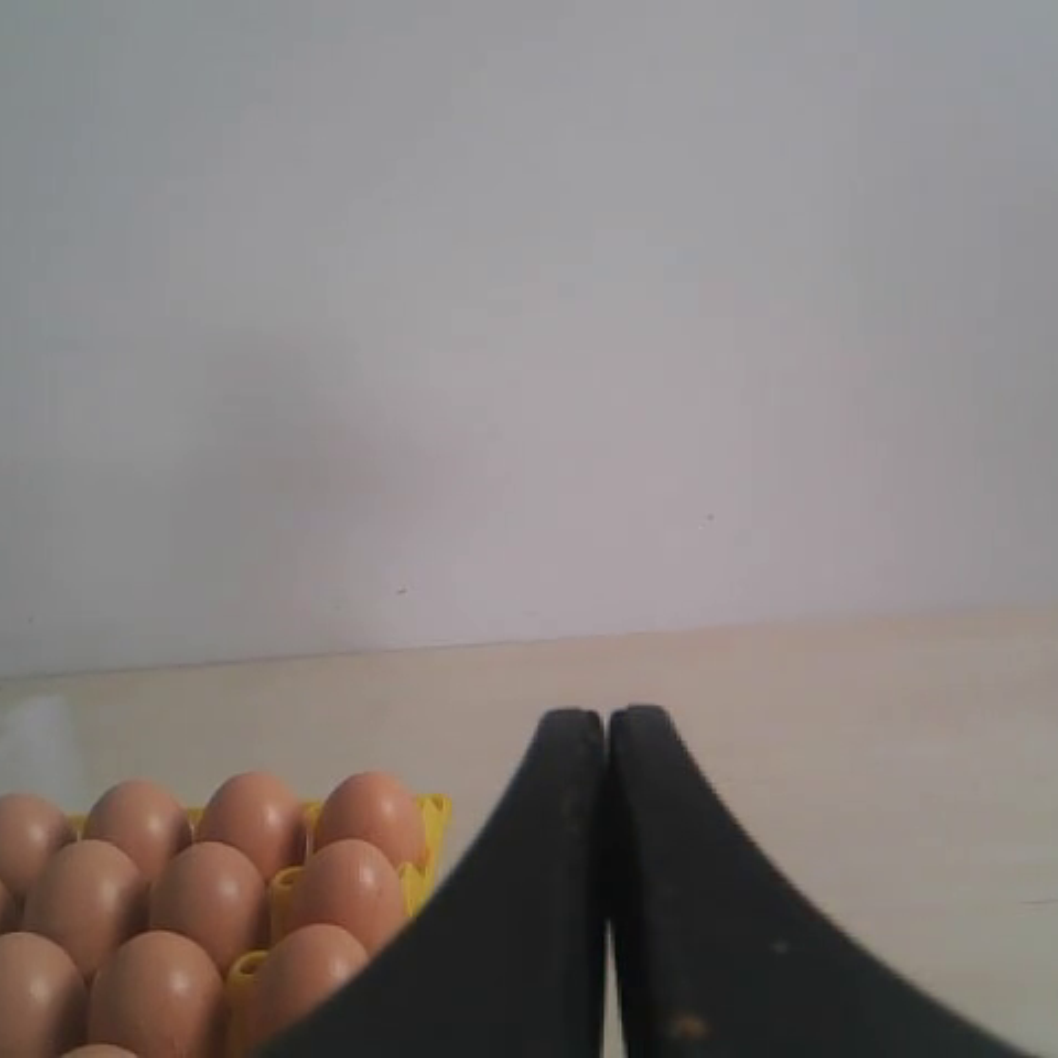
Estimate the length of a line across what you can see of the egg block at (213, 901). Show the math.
Physical span ~ 4.2 cm
Edge pixels: (164, 871), (263, 932)
Span in pixels = sqrt((263 - 164)**2 + (932 - 871)**2) = 116 px
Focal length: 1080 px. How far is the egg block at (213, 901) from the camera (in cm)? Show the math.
Distance from the camera = focal length * physical span / span in pixels = 1080 * 4.2 / 116 = 39.1 cm
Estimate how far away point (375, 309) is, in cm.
65.4
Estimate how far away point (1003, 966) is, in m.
0.432
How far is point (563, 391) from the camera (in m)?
0.675
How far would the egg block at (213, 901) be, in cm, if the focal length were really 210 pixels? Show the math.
Distance from the camera = focal length * physical span / span in pixels = 210 * 4.2 / 116 = 7.6 cm
